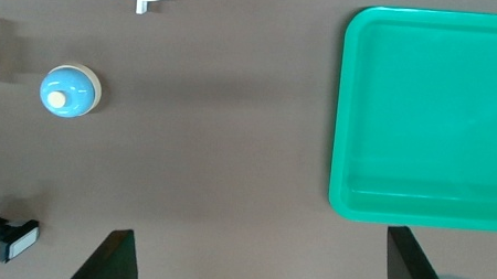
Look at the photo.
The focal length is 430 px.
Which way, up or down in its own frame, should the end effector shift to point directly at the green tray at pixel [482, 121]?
Down.
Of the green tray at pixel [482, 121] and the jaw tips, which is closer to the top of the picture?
The green tray at pixel [482, 121].
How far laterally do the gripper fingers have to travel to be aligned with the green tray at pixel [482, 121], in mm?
246 mm right.
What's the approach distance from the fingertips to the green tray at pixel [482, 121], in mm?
About 346 mm.
